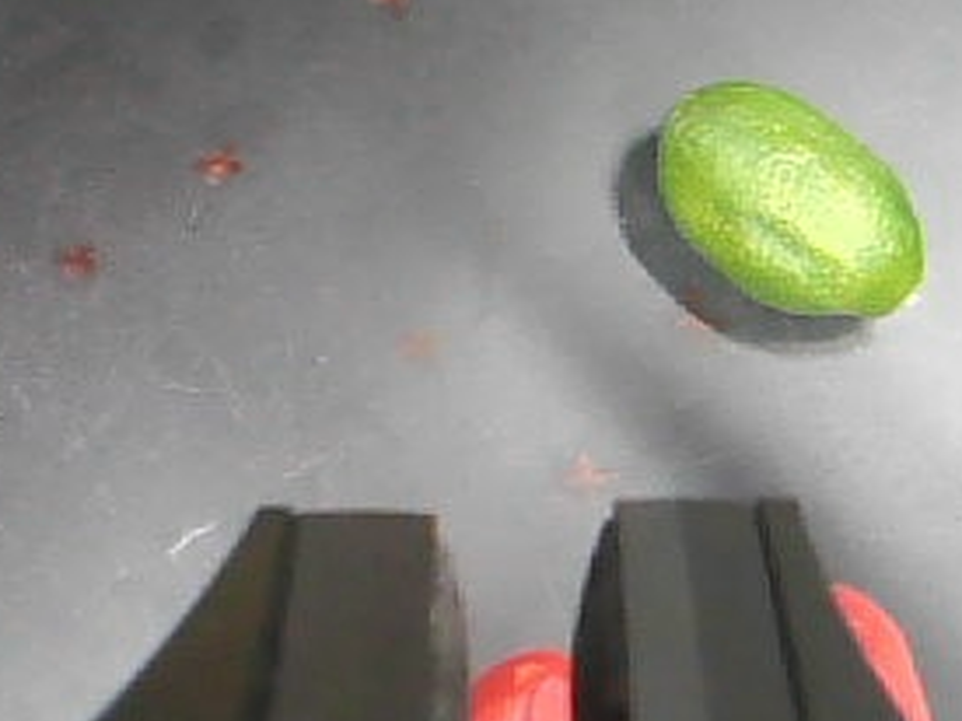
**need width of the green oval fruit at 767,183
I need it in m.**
0.052

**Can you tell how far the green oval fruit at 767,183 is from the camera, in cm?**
46.3

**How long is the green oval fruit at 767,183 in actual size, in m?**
0.081

